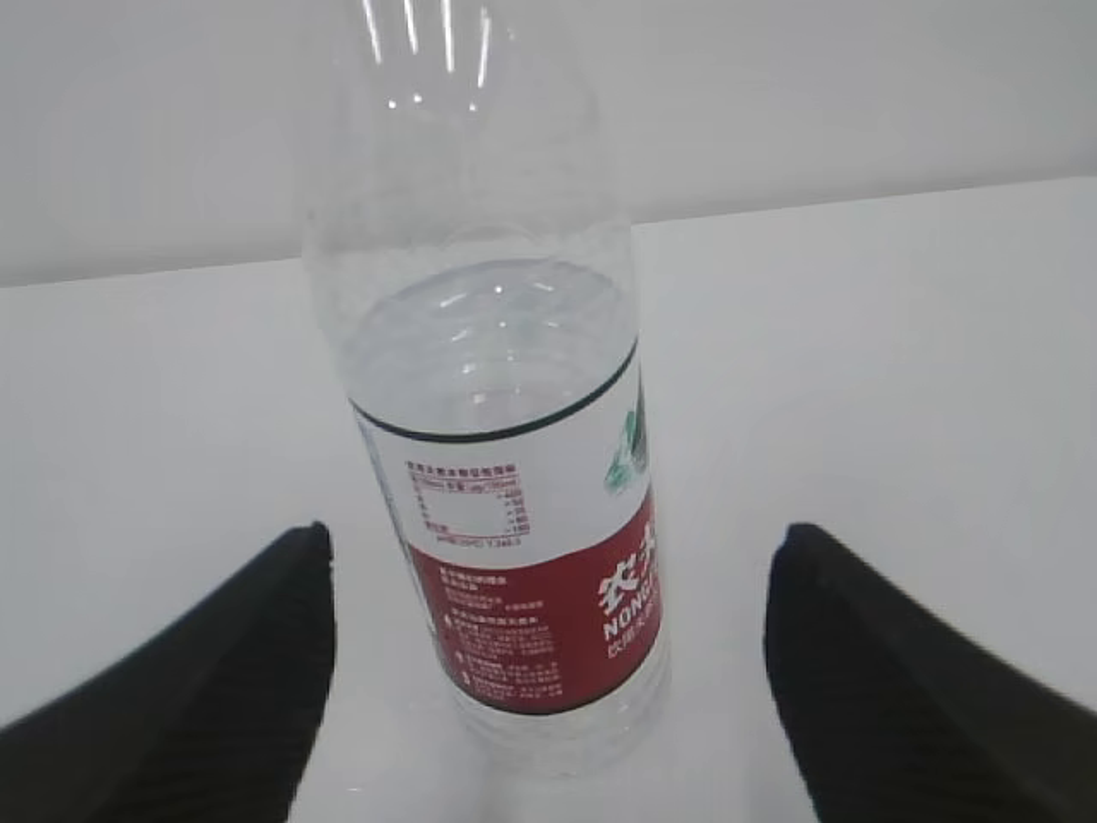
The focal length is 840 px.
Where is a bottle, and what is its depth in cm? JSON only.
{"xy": [420, 150], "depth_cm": 45.9}
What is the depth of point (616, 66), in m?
0.429
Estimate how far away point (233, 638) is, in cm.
8.4
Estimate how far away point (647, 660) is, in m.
0.219
